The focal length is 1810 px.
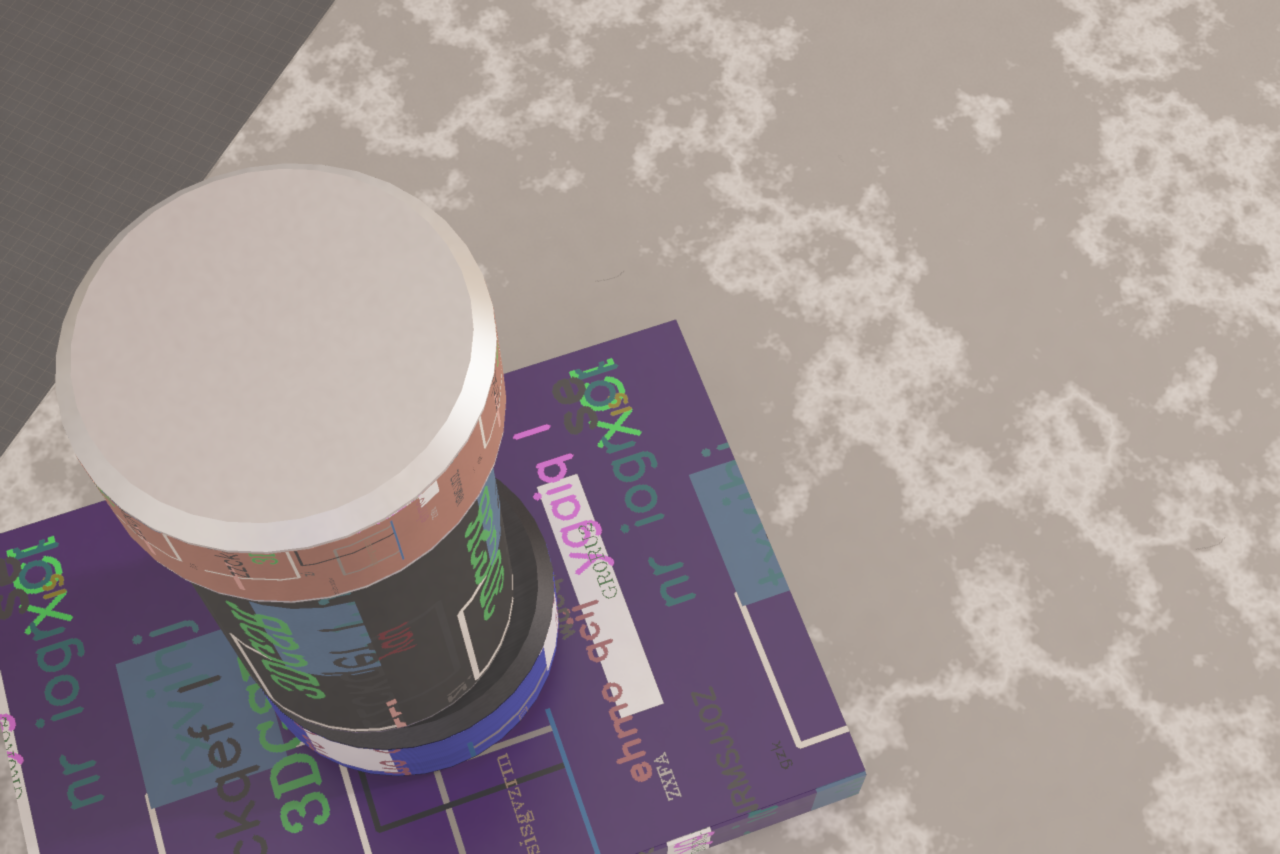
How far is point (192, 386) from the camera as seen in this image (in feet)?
1.12

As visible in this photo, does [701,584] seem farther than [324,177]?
Yes

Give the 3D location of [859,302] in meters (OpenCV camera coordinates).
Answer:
(0.071, -0.040, 0.581)

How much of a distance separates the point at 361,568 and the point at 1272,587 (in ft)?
1.01

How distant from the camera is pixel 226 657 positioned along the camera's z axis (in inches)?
19.95

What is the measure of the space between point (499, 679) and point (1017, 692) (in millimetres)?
157

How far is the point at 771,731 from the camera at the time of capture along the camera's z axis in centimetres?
49.7

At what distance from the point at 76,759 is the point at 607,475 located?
168 millimetres

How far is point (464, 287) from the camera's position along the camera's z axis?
35.1cm

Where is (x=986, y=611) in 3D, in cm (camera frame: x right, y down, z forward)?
(10.3, 5.5, 53.5)

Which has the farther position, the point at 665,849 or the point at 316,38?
the point at 316,38

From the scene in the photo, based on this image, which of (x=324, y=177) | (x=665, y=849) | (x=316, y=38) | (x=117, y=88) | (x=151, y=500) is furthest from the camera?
(x=117, y=88)

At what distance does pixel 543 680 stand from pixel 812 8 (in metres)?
0.27

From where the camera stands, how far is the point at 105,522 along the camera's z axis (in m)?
0.52

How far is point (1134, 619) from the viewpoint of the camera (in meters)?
0.53

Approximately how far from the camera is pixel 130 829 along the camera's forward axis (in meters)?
0.49

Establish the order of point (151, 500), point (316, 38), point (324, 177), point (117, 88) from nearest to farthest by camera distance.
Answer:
point (151, 500), point (324, 177), point (316, 38), point (117, 88)

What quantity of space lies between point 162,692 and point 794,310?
227 mm

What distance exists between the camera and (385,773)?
1.594 feet

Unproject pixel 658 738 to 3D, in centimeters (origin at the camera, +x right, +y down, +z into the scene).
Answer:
(0.5, 8.6, 49.6)

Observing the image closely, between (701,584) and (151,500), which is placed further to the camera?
(701,584)

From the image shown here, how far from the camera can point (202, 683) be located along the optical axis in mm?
503

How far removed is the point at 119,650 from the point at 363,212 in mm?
204
